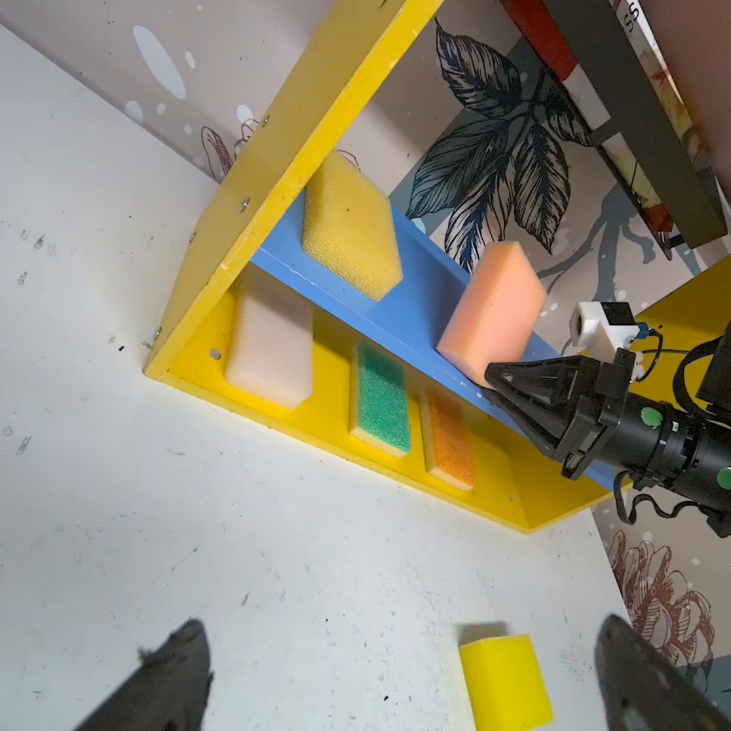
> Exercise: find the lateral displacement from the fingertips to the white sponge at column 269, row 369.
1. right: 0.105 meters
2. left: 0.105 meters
2
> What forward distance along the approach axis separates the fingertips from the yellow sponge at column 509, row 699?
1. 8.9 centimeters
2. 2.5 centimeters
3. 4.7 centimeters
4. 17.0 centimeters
4
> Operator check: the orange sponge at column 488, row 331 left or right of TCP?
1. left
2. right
2
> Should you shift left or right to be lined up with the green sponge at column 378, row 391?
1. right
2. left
2
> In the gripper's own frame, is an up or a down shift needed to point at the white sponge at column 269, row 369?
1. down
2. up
1
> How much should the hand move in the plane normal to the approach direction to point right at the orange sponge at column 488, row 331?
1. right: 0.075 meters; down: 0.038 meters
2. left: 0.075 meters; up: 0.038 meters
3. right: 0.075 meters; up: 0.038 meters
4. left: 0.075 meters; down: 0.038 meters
1
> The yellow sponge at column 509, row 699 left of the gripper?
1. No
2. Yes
1
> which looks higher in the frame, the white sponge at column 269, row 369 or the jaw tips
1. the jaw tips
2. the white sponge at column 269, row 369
2
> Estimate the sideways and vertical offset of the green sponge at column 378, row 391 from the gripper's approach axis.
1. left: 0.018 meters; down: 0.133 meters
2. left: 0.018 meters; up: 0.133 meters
1
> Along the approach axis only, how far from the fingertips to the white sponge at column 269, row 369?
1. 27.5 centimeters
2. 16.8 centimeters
1
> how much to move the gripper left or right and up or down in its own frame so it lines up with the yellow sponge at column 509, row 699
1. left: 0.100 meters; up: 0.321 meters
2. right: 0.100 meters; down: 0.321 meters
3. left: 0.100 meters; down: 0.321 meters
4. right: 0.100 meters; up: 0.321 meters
2
